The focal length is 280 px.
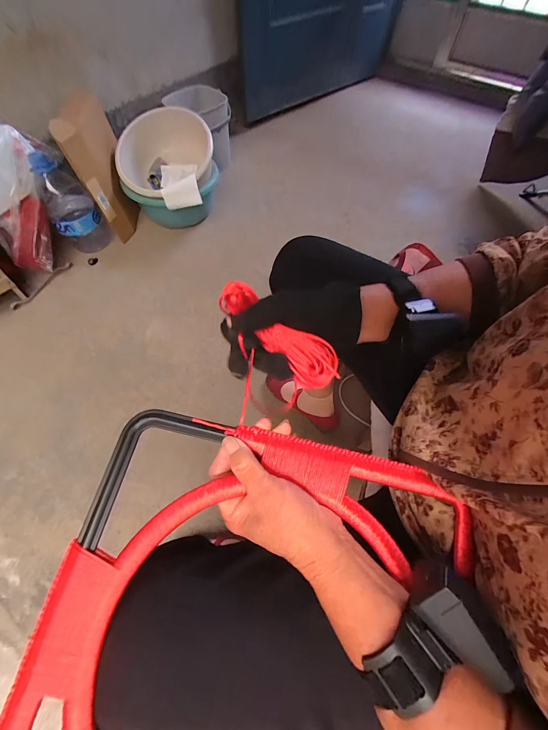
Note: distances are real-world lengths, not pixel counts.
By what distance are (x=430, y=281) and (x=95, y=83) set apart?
58.75 inches

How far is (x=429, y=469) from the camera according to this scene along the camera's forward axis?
0.811ft

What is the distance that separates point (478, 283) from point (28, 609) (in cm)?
102.7

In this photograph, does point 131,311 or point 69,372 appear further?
point 131,311

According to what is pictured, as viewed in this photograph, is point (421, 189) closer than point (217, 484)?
No

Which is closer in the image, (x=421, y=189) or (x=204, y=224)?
(x=204, y=224)

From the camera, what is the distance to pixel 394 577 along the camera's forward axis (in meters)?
0.232

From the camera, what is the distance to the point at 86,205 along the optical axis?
3.305 ft

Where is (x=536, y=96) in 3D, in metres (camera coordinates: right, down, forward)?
(0.802, -0.818, 0.867)

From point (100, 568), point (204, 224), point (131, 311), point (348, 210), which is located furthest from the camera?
point (348, 210)

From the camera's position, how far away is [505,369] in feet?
0.698

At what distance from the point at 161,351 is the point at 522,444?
35.41 inches

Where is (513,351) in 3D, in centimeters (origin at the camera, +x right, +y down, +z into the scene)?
(18.4, -1.0, 21.6)

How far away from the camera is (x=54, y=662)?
194 mm

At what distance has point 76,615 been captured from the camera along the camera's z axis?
204 mm

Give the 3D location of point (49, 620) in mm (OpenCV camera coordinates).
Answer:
(-162, 185, 203)

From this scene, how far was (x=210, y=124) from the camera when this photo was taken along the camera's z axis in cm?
118.1

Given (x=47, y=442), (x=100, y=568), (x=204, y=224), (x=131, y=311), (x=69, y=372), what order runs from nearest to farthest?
1. (x=100, y=568)
2. (x=47, y=442)
3. (x=69, y=372)
4. (x=131, y=311)
5. (x=204, y=224)

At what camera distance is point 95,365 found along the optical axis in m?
0.856

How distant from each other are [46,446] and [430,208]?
5.446 feet

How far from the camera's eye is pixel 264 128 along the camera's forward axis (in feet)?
4.333

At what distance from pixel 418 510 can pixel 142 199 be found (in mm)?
1186

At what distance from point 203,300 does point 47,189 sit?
0.591m
